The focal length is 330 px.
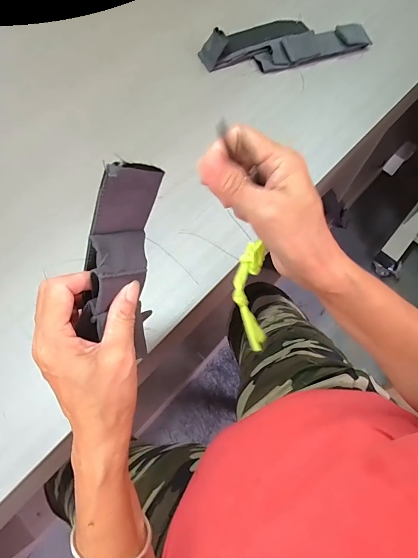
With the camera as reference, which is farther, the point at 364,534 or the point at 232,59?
the point at 232,59

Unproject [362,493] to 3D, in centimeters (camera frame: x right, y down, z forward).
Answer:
(9.3, 12.9, 20.2)

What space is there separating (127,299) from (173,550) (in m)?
0.251

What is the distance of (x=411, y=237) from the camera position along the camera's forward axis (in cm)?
108.6

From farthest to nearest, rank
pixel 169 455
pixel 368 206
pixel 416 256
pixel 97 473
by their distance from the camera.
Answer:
1. pixel 368 206
2. pixel 416 256
3. pixel 169 455
4. pixel 97 473

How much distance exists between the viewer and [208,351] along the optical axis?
84.8cm

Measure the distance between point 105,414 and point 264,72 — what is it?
557 millimetres

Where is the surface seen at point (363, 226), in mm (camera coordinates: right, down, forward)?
(620, -208, 1341)

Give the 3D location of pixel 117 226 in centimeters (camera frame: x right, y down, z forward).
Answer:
(-6.8, -3.8, 24.6)

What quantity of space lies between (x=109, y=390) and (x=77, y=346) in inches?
1.46

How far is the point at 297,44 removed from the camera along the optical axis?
551 mm

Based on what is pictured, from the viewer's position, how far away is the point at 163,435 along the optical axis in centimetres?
100.9

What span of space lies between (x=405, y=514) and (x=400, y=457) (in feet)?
0.113

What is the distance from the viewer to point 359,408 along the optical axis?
13.78 inches

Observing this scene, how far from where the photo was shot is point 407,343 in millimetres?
260

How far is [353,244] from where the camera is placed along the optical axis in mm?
1241

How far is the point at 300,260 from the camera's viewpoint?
227 mm

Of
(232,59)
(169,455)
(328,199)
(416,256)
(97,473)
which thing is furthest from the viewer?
(416,256)

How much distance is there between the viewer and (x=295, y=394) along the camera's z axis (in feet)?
1.308

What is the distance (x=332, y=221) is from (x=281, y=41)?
1.987 ft

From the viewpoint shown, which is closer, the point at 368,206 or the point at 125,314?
the point at 125,314

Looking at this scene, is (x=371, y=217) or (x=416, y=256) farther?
(x=371, y=217)

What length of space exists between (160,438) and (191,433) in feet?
0.306
